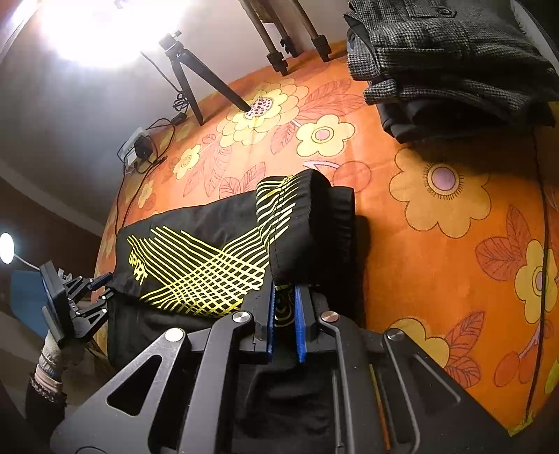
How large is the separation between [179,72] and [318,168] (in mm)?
297

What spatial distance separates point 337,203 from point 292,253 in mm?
55

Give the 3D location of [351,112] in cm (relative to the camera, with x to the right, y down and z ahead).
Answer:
(8.3, -12.9, 22.3)

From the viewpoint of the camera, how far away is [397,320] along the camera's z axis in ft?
0.417

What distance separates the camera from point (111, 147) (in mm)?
580

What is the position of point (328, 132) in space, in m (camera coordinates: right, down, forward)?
(0.053, -0.101, 0.226)

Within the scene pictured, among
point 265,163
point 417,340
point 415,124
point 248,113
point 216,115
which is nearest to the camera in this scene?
point 417,340

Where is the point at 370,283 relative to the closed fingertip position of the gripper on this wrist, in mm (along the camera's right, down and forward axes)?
(66, 10, 19)

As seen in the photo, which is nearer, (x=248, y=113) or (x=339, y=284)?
(x=339, y=284)

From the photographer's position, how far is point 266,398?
0.437ft

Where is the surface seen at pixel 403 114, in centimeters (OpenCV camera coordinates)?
(10.1, -8.9, 14.3)

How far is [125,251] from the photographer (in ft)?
1.070

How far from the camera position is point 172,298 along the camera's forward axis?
21.0 centimetres

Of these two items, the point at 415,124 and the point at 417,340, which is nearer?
the point at 417,340

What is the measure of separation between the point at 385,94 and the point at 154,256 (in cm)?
31.4

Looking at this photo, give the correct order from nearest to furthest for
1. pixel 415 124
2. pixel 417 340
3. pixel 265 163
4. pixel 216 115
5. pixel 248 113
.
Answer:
pixel 417 340 → pixel 415 124 → pixel 265 163 → pixel 248 113 → pixel 216 115

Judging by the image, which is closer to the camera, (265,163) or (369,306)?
(369,306)

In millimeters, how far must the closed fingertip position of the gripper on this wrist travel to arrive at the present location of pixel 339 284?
40

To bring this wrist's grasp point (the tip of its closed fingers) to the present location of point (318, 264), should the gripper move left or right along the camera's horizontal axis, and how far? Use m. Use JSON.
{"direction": "right", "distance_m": 0.020}

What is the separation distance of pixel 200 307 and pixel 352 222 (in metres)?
0.158

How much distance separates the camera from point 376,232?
0.530ft

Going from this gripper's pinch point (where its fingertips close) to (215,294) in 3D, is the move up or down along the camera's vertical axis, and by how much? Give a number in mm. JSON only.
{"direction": "down", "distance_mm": 30}

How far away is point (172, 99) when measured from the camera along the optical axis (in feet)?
1.463

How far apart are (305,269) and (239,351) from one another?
0.058m

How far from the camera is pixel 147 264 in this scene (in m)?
0.254

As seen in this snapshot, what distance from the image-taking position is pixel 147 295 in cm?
23.2

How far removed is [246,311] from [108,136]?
0.808 meters
